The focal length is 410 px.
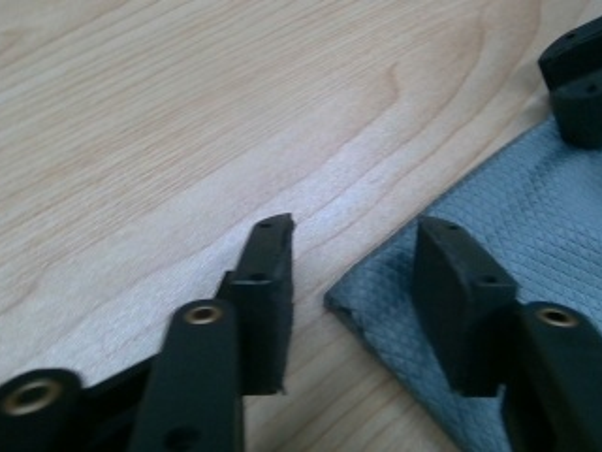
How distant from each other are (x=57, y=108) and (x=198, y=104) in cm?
4.5

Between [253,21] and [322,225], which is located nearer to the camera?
[322,225]

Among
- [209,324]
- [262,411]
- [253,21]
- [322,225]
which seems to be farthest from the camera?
[253,21]

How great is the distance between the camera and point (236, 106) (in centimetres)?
13.8

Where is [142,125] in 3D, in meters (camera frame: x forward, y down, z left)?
(0.132, -0.033, 0.051)

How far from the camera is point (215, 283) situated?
110mm

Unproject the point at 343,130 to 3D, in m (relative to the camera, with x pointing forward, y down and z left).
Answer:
(0.135, -0.032, -0.014)

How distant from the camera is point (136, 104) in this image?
13.6 centimetres

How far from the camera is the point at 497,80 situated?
5.87 inches

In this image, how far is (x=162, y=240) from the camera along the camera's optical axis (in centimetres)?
11.5

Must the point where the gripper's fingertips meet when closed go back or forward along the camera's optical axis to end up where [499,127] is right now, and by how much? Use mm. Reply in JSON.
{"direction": "forward", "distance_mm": 27}

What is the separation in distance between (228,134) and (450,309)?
9.0 centimetres

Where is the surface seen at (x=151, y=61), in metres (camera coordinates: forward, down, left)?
(0.145, -0.059, 0.053)

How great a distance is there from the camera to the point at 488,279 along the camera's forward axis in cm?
6.8

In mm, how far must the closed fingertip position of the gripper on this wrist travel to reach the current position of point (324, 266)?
9

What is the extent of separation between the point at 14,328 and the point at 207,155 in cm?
6.9

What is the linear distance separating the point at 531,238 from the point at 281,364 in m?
0.070

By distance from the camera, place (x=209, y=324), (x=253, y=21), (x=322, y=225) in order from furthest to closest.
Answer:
(x=253, y=21) → (x=322, y=225) → (x=209, y=324)

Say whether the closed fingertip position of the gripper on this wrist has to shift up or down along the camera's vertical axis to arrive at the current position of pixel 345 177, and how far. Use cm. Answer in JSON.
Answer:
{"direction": "up", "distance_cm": 2.1}

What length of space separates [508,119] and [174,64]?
0.120 m

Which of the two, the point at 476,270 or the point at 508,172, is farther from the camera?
the point at 508,172

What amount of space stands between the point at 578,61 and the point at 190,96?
0.421 ft

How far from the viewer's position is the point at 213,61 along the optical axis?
0.482ft

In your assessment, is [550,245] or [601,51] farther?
[601,51]

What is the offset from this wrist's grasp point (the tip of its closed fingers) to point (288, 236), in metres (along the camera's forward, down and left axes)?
(-0.022, -0.004, 0.017)

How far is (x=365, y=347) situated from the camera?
104 millimetres

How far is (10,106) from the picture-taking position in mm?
134
